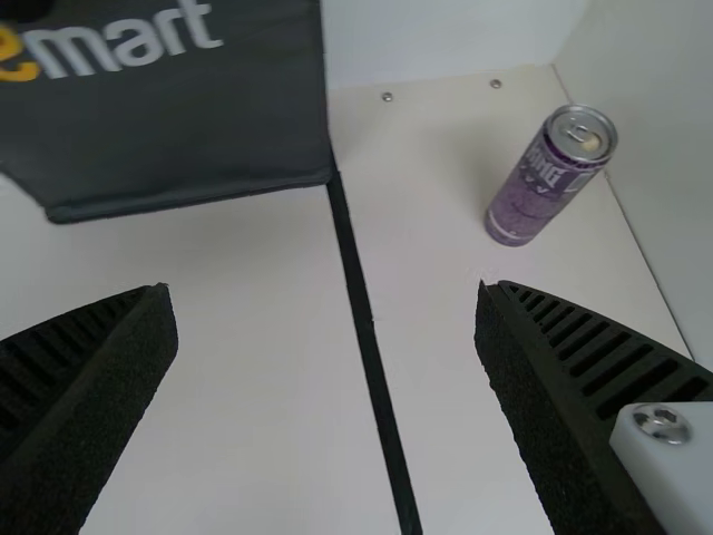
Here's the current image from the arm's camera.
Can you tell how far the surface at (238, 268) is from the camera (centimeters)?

43.7 cm

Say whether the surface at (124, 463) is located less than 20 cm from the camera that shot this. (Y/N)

N

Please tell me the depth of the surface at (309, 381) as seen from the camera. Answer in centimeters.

40.0 cm

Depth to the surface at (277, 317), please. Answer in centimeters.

42.1 cm

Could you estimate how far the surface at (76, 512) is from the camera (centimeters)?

7.2 cm

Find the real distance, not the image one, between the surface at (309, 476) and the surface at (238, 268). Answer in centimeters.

20.4 cm

